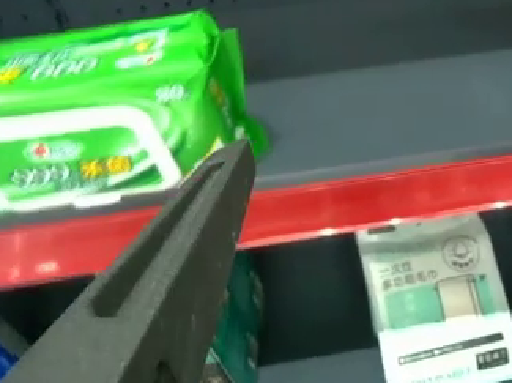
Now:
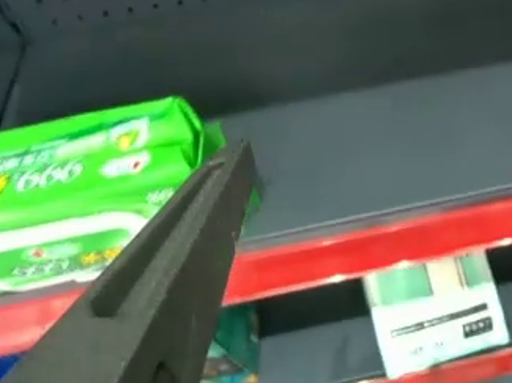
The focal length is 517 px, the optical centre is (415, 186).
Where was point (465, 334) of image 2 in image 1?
[478, 366]
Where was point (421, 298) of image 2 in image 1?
[432, 324]
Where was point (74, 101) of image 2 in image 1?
hidden
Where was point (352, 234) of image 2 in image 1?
[359, 177]
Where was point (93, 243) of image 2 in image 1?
[96, 145]
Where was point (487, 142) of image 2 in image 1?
[501, 104]
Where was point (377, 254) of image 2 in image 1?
[384, 203]
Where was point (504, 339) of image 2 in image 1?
out of view
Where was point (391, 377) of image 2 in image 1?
out of view
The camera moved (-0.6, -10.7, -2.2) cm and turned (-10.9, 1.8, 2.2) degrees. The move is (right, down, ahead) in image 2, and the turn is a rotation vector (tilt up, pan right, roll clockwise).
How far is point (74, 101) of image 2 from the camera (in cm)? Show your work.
In image 1: hidden, so can't triangulate
Depth ≈ 47.6 cm
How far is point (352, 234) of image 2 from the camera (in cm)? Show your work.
In image 1: (359, 177)
Lens distortion: small
Without the rotation = (359, 177) rotated by (10.9, -1.8, -2.2) degrees = (339, 79)
Shift in y = 79 − 234 = -155 px
Pixels from centre = 79 − 186 = -107 px
Depth = (focal length × move down − pixels from centre × move ahead) ÷ shift = (517 × (-10.7) − (-107) × (-2.2)) ÷ (-155) = (-5531.9 − 235.4) ÷ (-155) = -5767.3 ÷ (-155) = 37.2 cm
